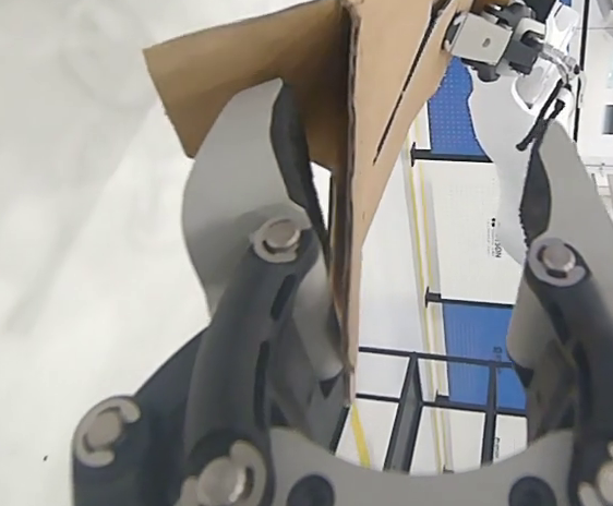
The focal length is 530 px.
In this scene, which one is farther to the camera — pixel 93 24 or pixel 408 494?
pixel 93 24

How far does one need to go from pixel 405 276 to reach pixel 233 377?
3.62 metres

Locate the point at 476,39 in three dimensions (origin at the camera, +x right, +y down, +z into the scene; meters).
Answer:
(0.083, -0.105, 0.240)

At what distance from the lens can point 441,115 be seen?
3418mm

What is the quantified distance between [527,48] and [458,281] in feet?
13.20

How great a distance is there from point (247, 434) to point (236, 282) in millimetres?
23

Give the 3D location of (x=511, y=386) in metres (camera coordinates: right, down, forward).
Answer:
(1.206, 0.810, 3.150)

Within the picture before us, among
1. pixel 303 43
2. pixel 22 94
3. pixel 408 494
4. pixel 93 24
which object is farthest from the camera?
pixel 93 24

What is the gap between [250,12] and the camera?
1.408 feet

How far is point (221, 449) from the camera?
71 millimetres

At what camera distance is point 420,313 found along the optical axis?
4.12 metres

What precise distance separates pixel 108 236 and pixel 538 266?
0.964 ft

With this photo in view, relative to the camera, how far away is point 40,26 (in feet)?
0.86

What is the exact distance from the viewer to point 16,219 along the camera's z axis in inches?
10.91

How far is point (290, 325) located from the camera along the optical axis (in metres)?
0.09

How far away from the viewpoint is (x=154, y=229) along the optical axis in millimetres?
374

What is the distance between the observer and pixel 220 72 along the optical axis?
0.11 meters

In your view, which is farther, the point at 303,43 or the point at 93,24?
the point at 93,24

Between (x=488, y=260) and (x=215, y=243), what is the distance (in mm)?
4074

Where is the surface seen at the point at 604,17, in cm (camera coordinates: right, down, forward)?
(365.3, -284.6, 550.8)

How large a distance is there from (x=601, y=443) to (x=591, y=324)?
18 millimetres

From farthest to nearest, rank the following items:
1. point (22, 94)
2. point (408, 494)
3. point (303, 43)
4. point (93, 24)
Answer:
point (93, 24)
point (22, 94)
point (303, 43)
point (408, 494)

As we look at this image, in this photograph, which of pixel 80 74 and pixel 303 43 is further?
pixel 80 74
